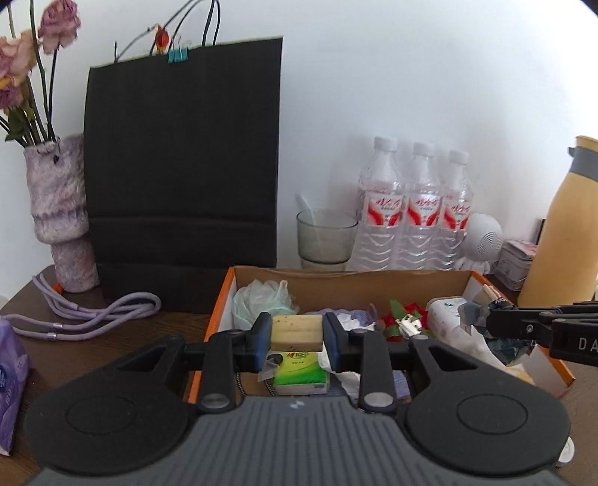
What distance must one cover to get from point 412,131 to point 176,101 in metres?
0.33

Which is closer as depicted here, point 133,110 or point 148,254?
point 133,110

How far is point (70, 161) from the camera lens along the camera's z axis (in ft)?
0.87

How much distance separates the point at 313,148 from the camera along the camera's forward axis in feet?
1.24

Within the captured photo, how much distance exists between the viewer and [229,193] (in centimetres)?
28.5

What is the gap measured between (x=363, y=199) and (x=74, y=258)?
0.43 m

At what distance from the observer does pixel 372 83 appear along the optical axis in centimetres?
33.8

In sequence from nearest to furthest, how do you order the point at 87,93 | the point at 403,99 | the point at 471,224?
the point at 87,93 → the point at 403,99 → the point at 471,224

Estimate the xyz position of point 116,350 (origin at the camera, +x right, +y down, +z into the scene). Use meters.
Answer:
(-0.210, 0.114, 0.257)

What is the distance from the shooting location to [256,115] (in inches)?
9.88

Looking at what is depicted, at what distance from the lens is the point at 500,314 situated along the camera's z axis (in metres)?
0.15

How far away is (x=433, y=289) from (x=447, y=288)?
2.2 centimetres

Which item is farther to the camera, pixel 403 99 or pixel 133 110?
pixel 403 99

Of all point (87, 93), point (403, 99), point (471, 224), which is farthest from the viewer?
point (471, 224)

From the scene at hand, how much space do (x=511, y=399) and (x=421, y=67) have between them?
440 mm

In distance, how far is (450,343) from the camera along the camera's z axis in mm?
264

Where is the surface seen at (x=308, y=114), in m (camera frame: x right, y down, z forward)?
(0.015, -0.189, 0.356)

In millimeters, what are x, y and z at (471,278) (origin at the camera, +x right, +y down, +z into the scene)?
(240, 39, 333)

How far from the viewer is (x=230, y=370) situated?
0.07 metres

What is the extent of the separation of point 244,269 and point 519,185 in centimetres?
52.5

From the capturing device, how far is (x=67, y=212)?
28.3 centimetres

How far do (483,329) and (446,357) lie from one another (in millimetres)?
121

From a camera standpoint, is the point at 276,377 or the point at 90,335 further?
the point at 90,335
